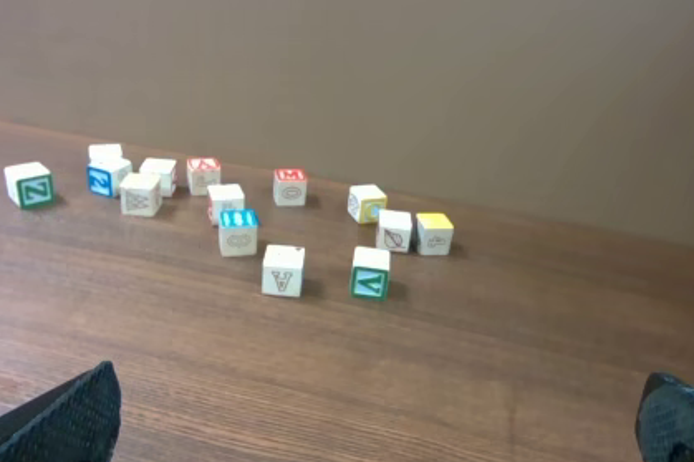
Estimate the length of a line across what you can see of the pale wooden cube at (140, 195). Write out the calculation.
Actual size ≈ 4.0 cm
Edges: (140, 174), (140, 216)
Size in pixels = 216 − 174 = 42 px
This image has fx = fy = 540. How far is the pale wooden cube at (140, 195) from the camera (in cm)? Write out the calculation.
Distance = focal length × actual size ÷ size in pixels = 540 × 4.0 ÷ 42 = 51.4 cm
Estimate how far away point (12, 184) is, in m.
0.487
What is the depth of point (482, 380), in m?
0.378
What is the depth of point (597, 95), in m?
0.573
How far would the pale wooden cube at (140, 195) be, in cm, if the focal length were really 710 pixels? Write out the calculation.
Distance = focal length × actual size ÷ size in pixels = 710 × 4.0 ÷ 42 = 67.6 cm
